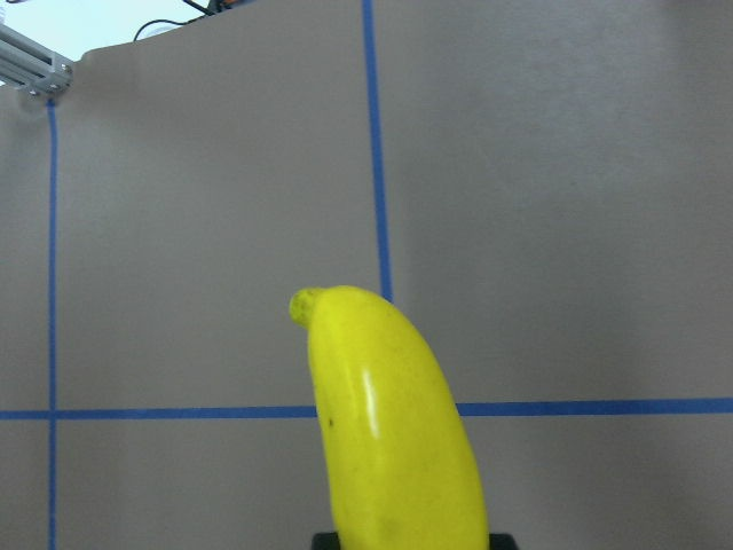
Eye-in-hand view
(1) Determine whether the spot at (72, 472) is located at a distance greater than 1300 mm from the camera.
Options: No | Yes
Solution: No
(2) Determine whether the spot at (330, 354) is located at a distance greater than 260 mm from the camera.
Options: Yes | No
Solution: No
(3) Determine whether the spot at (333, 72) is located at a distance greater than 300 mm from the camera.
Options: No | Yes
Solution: Yes
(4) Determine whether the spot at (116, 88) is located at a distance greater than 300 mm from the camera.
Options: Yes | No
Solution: Yes
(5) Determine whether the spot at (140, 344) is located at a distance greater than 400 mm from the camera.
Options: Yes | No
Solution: Yes
